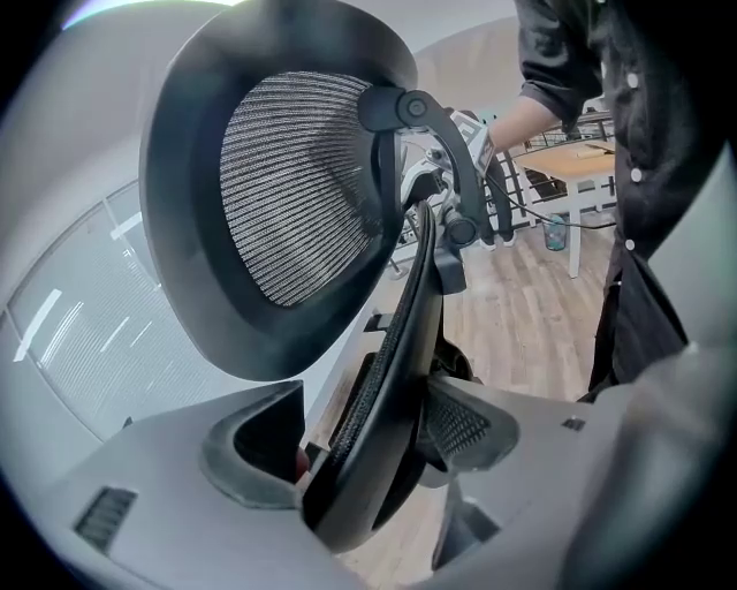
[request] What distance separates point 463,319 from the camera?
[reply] Its depth is about 1141 millimeters.
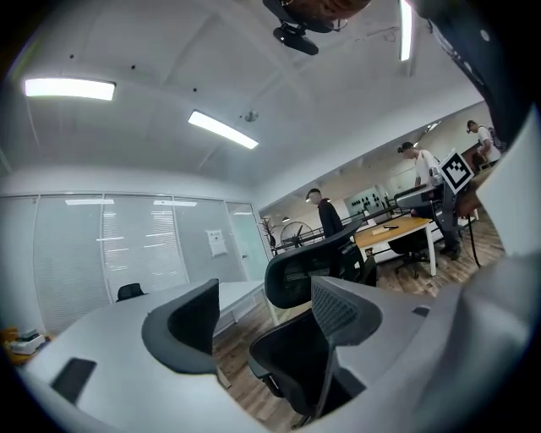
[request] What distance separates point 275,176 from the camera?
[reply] Its depth is about 3200 millimeters.
